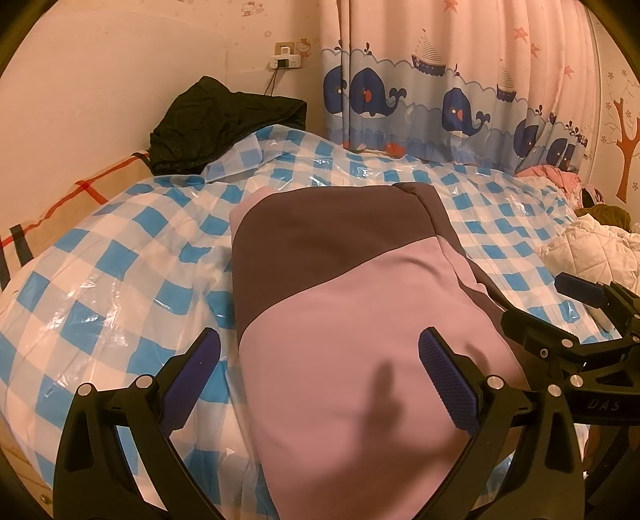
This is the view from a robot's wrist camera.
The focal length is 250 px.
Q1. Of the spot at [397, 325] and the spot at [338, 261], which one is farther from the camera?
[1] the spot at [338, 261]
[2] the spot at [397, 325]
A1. 1

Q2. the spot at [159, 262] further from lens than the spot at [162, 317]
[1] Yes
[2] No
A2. 1

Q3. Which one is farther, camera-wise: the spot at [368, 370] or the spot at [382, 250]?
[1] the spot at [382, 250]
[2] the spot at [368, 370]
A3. 1

